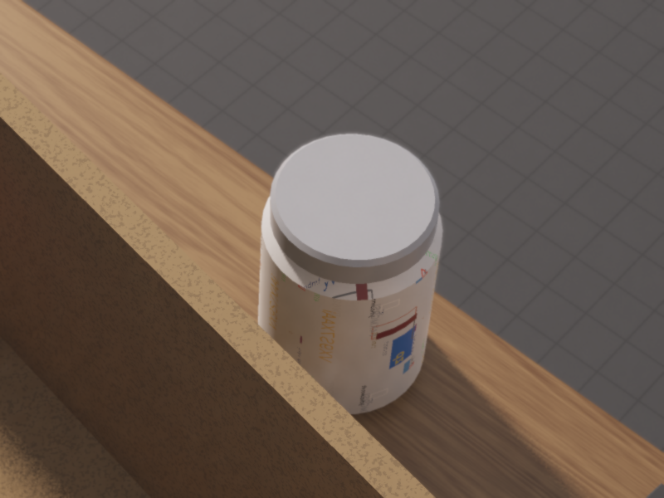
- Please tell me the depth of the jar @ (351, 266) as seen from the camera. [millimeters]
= 768
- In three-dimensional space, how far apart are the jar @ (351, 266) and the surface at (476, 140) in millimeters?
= 1043
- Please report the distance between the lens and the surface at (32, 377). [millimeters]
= 854
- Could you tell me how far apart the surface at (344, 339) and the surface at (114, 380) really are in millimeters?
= 94
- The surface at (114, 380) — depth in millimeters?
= 779
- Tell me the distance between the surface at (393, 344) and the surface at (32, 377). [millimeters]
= 159
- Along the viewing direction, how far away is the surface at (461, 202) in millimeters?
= 1755
